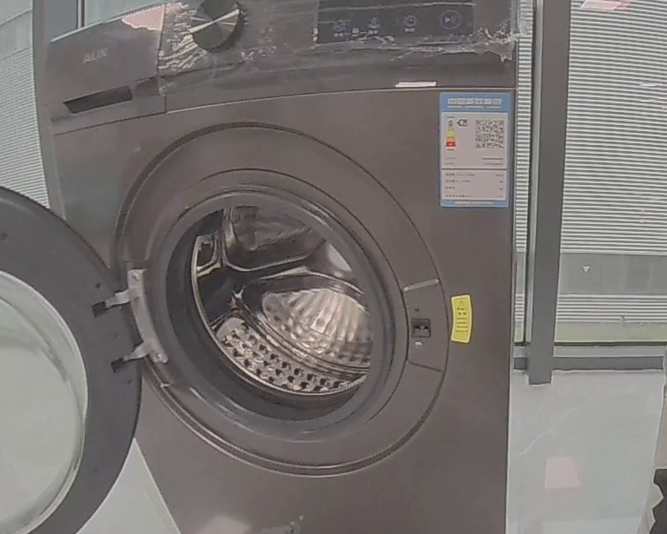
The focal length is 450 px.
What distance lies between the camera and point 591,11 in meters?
0.924

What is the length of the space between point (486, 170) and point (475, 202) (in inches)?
1.31

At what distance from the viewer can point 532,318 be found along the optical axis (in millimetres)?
1067

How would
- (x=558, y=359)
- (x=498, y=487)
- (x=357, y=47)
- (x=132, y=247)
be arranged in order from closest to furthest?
(x=357, y=47), (x=498, y=487), (x=132, y=247), (x=558, y=359)

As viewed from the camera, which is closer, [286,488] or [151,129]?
[151,129]

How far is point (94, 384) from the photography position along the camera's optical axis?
1.874ft

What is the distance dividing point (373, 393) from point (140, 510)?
690 millimetres

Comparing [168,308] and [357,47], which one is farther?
[168,308]

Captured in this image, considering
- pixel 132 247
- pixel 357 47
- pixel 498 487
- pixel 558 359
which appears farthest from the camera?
pixel 558 359

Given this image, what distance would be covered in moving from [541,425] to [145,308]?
86.0 centimetres

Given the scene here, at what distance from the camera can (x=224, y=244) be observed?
0.893 metres

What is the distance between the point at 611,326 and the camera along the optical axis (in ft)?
3.776

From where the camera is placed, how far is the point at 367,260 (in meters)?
0.487

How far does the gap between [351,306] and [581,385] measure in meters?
0.710

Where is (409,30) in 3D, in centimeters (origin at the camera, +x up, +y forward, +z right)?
(21.7, 39.1, 5.7)

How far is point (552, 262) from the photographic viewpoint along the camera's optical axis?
3.322 feet

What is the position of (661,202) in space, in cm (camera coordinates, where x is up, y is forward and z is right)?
(19.6, 99.9, 86.5)

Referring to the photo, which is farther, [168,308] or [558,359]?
[558,359]

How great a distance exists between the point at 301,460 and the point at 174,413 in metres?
0.202

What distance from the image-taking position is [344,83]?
1.417ft

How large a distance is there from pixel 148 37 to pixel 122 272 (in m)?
0.292

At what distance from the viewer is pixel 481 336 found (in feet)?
1.509

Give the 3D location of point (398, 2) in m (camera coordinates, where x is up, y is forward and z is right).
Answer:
(0.247, 0.394, 0.045)
